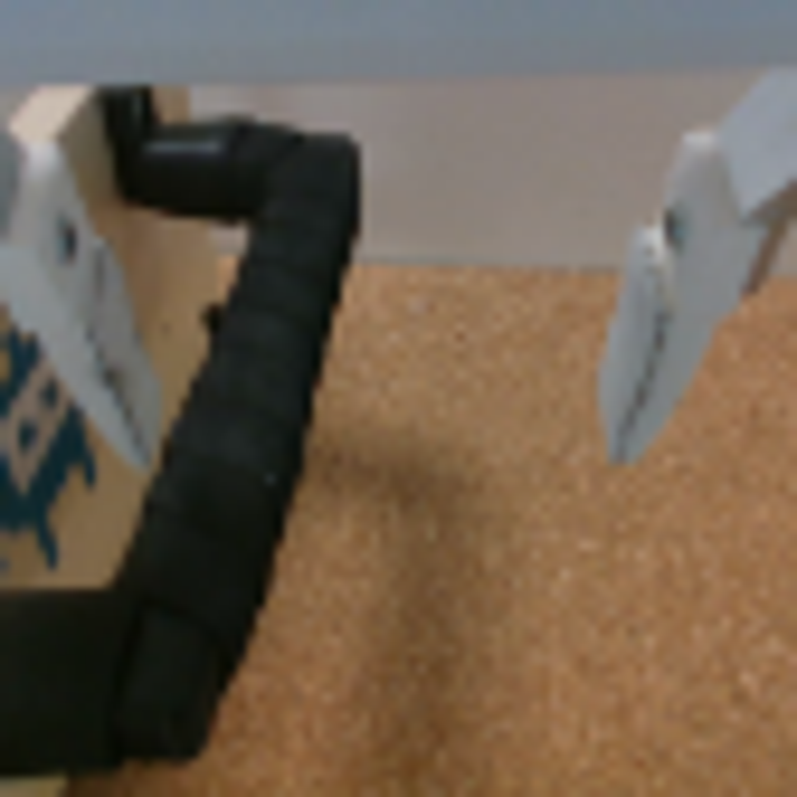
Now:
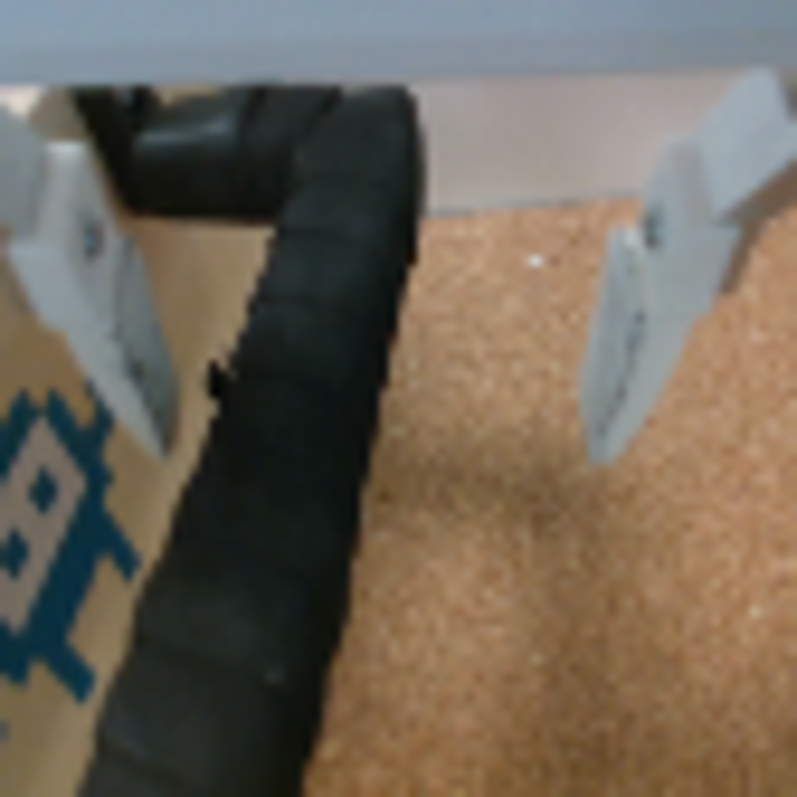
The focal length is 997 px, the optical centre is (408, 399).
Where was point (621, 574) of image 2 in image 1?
[466, 544]
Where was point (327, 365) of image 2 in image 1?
[300, 307]
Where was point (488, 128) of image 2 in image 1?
[388, 193]
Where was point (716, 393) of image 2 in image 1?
[550, 419]
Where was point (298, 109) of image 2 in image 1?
[273, 141]
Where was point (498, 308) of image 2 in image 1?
[382, 338]
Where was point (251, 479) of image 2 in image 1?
[250, 368]
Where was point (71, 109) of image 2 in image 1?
[98, 115]
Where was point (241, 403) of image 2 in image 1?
[240, 324]
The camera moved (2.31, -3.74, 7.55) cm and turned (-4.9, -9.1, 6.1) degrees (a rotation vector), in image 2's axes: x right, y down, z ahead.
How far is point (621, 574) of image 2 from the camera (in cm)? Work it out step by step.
Same point in image 1: (466, 544)
Lens distortion: small
With the camera's turn undone = (466, 544) rotated by (4.9, 9.1, -6.1) degrees = (637, 445)
Disparity in y = 445 - 574 = -129 px
Pixels from centre = 445 - 399 = 46 px
Depth = (focal length × move down - pixels from centre × move ahead) / disparity = (997 × (-3.74) - 46 × 7.55) / (-129) = (-3728.78 - 347.3) / (-129) = -4076.08 / (-129) = 31.6 cm
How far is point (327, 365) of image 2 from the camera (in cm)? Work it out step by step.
Same point in image 1: (300, 307)
Lens distortion: small
With the camera's turn undone = (300, 307) rotated by (4.9, 9.1, -6.1) degrees = (444, 225)
Disparity in y = 225 - 365 = -140 px
Pixels from centre = 225 - 399 = -174 px
Depth = (focal length × move down - pixels from centre × move ahead) / disparity = (997 × (-3.74) - (-174) × 7.55) / (-140) = (-3728.78 - (-1313.7)) / (-140) = -2415.08 / (-140) = 17.3 cm
